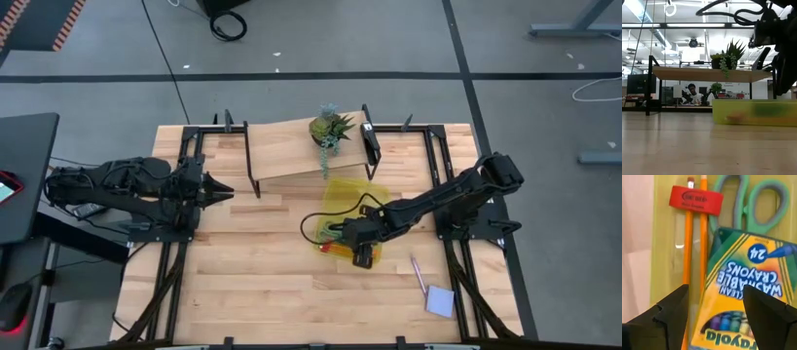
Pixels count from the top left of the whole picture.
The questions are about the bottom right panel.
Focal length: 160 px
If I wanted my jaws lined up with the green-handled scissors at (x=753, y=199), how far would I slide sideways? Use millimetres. Right: 39mm
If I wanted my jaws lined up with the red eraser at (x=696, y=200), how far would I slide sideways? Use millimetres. Left: 17mm
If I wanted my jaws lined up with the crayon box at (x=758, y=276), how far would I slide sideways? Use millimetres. Right: 34mm
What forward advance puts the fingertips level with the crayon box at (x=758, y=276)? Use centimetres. 1.7cm
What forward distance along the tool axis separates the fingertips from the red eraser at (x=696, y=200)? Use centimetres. 6.3cm
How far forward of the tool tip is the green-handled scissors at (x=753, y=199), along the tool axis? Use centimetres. 6.9cm
